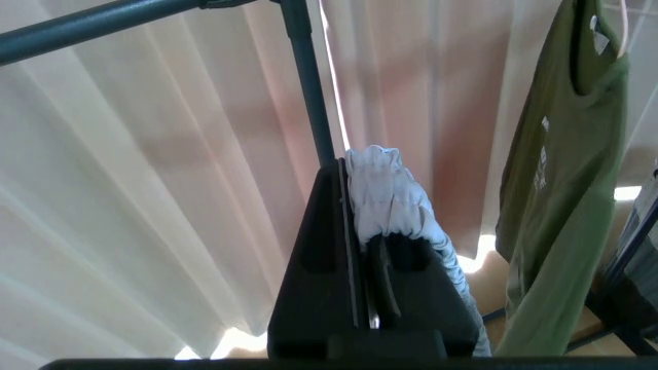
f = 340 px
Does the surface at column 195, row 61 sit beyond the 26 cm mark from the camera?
Yes
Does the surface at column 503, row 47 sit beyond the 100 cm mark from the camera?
No
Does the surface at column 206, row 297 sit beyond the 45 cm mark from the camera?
Yes
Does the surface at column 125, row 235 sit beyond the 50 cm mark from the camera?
Yes
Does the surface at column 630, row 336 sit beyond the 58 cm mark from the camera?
Yes
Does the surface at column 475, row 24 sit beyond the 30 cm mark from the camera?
Yes
